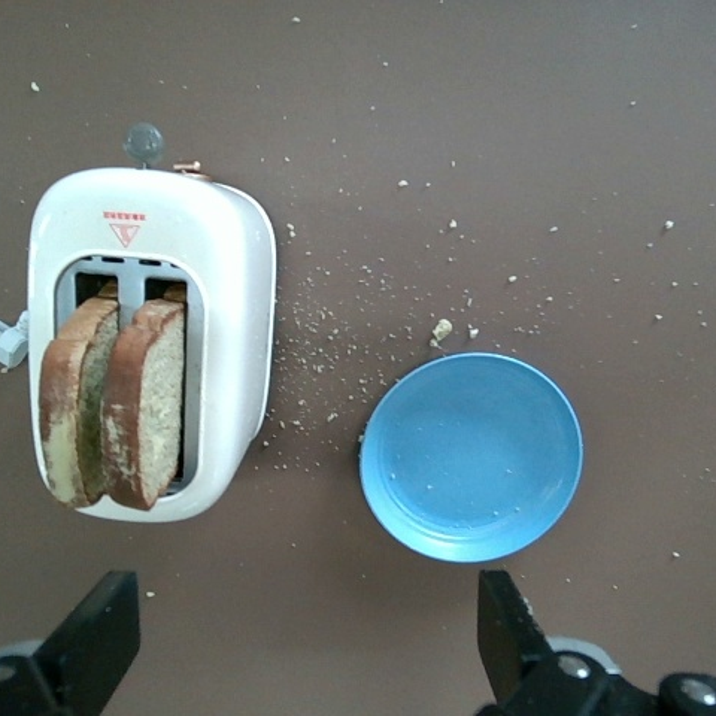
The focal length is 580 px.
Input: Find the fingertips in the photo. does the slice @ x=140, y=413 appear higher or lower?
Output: Higher
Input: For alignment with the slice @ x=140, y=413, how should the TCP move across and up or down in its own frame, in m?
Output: 0.09 m left, 0.03 m up
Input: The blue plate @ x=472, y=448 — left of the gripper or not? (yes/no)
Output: No
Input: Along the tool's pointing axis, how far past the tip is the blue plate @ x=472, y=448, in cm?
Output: ~36 cm
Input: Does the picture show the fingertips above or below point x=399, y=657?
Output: Above
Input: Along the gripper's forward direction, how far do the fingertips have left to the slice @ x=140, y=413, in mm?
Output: ~124 mm
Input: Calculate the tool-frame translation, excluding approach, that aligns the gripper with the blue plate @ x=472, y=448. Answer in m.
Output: 0.12 m right, 0.05 m down
